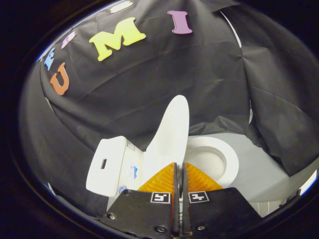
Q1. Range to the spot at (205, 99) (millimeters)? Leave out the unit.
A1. 889

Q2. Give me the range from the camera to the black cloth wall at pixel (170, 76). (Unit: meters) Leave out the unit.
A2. 0.768

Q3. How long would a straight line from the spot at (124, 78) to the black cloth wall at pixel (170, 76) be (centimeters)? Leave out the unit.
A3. 36.3

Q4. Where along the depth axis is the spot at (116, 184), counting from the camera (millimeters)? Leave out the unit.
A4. 306

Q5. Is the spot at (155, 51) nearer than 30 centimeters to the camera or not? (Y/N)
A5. N

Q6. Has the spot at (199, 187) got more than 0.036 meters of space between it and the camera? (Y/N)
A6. Y

